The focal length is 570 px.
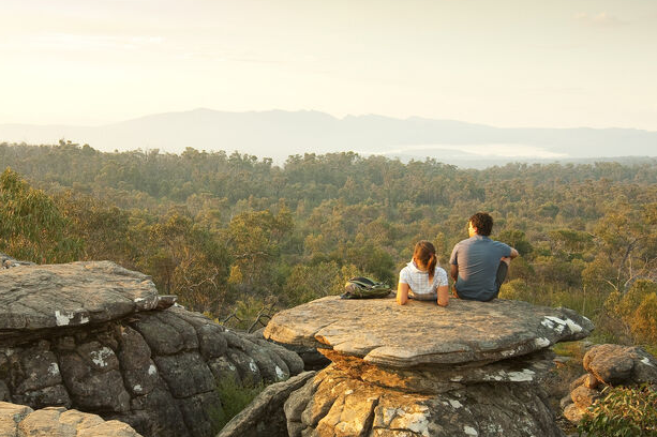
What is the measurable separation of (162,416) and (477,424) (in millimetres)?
6514

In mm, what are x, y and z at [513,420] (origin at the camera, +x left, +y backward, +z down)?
(-2547, -8119, 2822)

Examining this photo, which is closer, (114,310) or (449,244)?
(114,310)

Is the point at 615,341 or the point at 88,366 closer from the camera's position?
the point at 88,366

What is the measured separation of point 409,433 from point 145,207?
62.4 meters

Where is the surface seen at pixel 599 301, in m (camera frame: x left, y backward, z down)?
(-18.45, -41.15, 5.81)

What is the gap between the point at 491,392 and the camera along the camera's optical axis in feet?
27.1

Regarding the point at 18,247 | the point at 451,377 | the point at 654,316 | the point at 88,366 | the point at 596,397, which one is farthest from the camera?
the point at 654,316

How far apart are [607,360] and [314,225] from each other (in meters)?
55.1

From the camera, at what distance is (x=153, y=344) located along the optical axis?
39.0 feet

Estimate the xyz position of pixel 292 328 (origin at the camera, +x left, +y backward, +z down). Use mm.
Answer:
(568, -8582, 1670)

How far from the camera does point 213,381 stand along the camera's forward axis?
12.5m

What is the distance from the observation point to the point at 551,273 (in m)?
46.5

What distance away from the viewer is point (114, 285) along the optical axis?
11615 millimetres

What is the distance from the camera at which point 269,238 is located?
4423 centimetres

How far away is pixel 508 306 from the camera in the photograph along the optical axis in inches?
353

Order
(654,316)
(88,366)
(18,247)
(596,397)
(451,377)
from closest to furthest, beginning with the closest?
(451,377) < (88,366) < (596,397) < (18,247) < (654,316)

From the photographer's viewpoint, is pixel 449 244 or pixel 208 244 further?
pixel 449 244

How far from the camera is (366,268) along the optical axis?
45418mm

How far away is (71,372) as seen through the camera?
10.4 m

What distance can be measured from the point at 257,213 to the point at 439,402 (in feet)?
131

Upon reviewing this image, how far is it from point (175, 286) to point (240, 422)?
23245mm

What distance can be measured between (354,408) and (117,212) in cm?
2846
